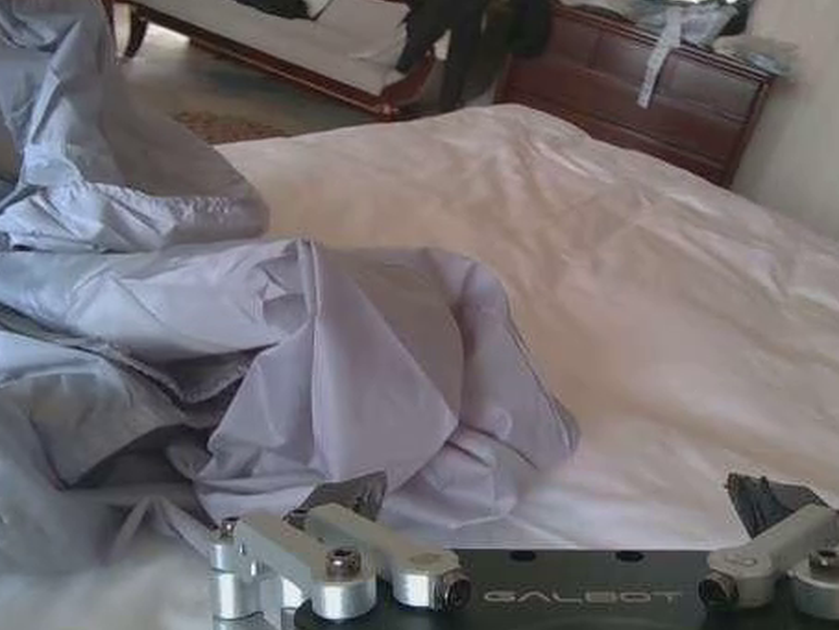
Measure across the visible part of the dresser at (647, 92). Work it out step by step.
True size ~ 97.4 cm
Opposite edges: (545, 53), (750, 131)
Size in the image = sqrt((750 - 545)**2 + (131 - 53)**2) = 219 px
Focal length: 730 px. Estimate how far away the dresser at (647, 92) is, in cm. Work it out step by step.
Depth = focal length * true size / size in the image = 730 * 97.4 / 219 = 324.7 cm
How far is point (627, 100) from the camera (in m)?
3.186
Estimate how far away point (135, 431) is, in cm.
36.3
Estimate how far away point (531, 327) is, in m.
0.747
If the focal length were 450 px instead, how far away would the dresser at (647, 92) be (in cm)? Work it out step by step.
Depth = focal length * true size / size in the image = 450 * 97.4 / 219 = 200.1 cm
